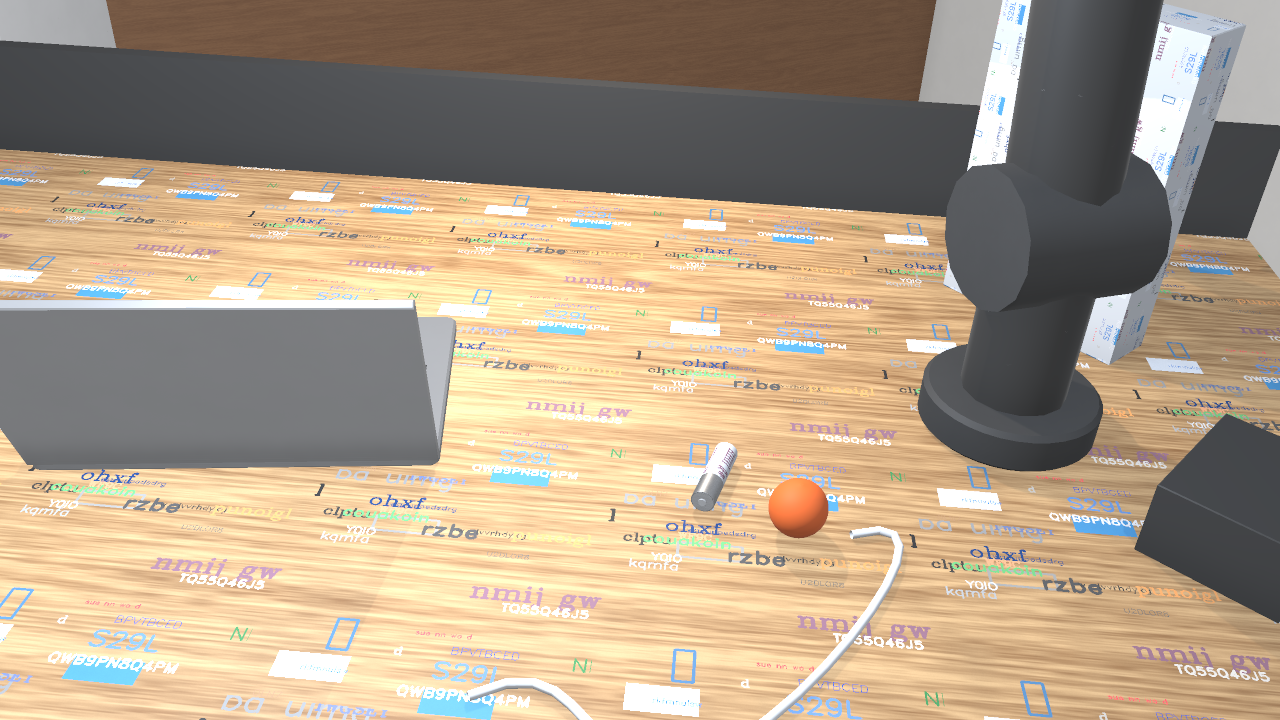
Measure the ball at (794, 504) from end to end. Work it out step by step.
Actual size ≈ 4.2 cm
Edges: (777, 486), (819, 529)
Apparent size = sqrt((819 - 777)^2 + (529 - 486)^2) = 60 px
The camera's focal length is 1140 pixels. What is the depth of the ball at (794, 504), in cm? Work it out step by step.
Distance from the camera = focal length * actual size / apparent size = 1140 * 4.2 / 60 = 79.8 cm
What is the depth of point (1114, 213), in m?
0.81
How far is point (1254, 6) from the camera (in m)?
3.00
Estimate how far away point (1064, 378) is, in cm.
88.8
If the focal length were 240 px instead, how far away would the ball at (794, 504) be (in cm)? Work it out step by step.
Distance from the camera = focal length * actual size / apparent size = 240 * 4.2 / 60 = 16.8 cm
